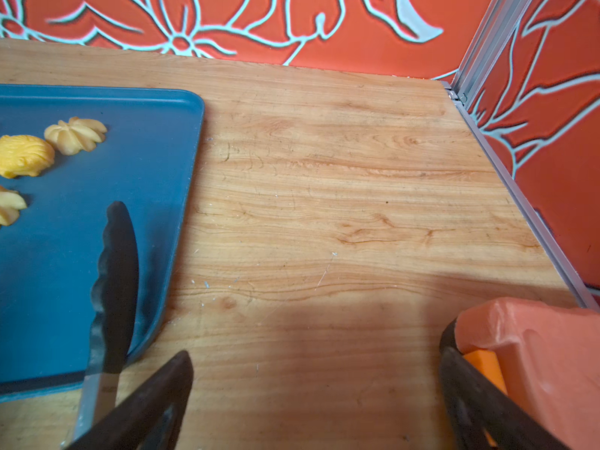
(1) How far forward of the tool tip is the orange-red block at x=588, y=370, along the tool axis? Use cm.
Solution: I'd say 1.0 cm.
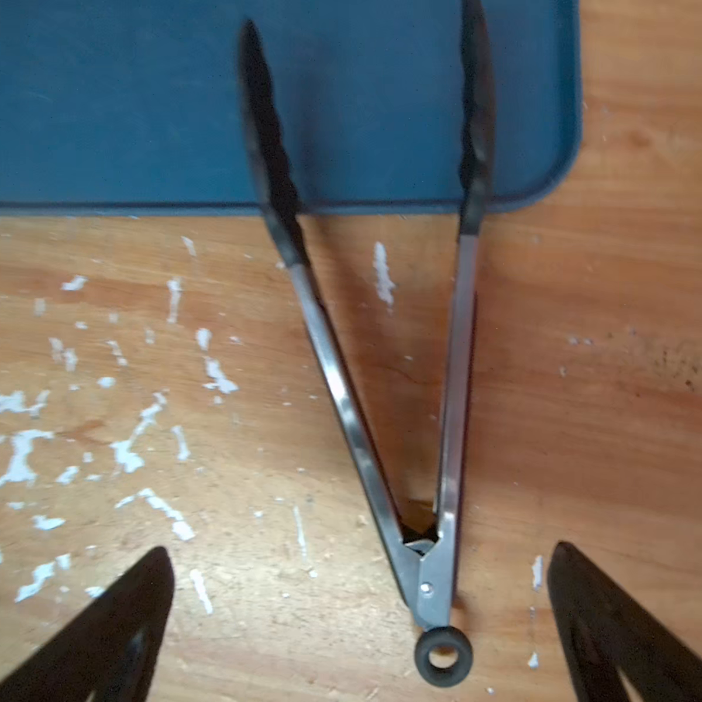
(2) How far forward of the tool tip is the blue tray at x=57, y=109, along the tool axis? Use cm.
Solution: I'd say 17.0 cm.
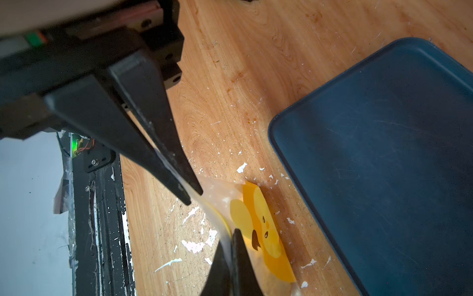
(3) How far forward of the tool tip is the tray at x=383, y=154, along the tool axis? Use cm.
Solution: I'd say 13.9 cm.
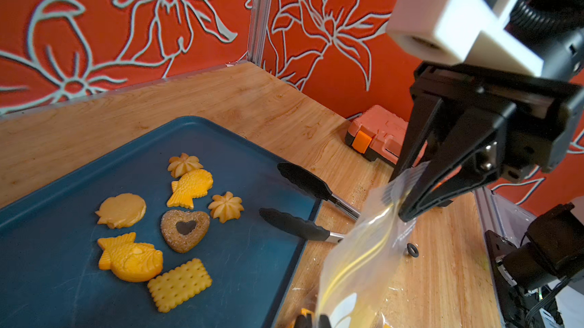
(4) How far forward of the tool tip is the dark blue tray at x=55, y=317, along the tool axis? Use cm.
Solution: I'd say 6.0 cm.
